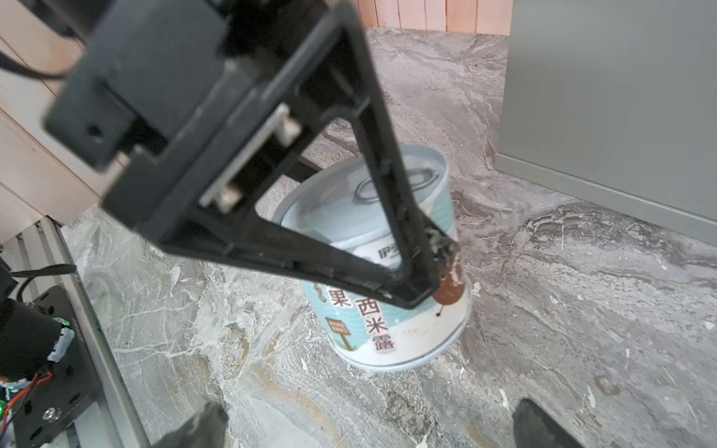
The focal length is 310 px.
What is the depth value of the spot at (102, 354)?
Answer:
32.5 centimeters.
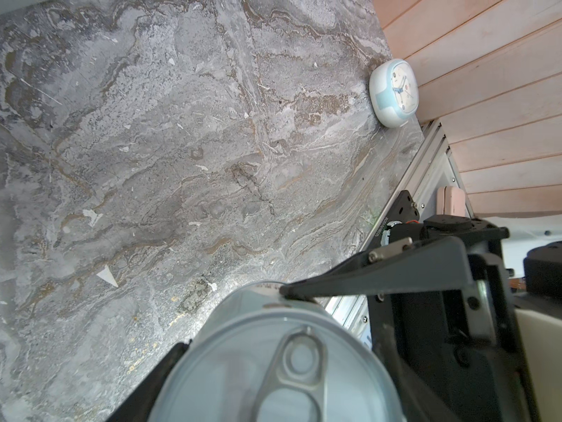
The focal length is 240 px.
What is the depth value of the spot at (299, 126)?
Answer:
32.1 centimeters.
